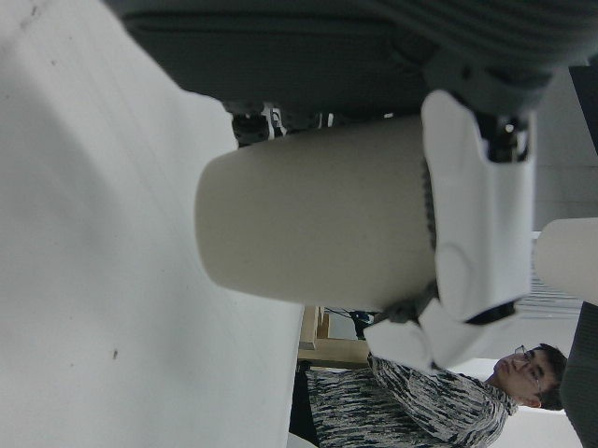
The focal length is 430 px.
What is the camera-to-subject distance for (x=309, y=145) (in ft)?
0.42

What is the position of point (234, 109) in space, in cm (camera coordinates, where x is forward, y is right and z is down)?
(15.1, -2.3, -3.9)

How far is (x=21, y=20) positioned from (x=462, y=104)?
10.17 inches

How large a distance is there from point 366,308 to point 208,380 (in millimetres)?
480

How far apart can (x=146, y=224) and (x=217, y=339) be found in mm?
248

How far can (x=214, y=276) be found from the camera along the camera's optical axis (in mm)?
148

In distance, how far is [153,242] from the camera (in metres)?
0.39

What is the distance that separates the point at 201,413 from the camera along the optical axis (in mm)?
528

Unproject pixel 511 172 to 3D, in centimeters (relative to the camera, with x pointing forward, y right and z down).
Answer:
(7.7, 3.8, -0.9)

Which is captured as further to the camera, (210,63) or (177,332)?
(177,332)

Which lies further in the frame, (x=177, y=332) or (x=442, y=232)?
(x=177, y=332)

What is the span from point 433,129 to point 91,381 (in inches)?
12.50

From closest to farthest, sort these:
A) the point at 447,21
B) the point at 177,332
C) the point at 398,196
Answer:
1. the point at 447,21
2. the point at 398,196
3. the point at 177,332

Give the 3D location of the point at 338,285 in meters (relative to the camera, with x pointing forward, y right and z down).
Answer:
(0.121, 0.011, 0.018)

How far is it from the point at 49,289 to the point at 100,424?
0.12 meters

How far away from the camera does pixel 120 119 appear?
0.33 m

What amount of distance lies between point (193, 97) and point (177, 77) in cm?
40.3

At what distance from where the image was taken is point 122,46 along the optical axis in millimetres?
333

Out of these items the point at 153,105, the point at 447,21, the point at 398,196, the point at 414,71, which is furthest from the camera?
the point at 153,105

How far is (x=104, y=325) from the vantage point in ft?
1.06

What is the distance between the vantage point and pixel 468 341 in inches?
3.64

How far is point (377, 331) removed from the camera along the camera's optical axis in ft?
0.38

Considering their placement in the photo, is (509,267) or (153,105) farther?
(153,105)
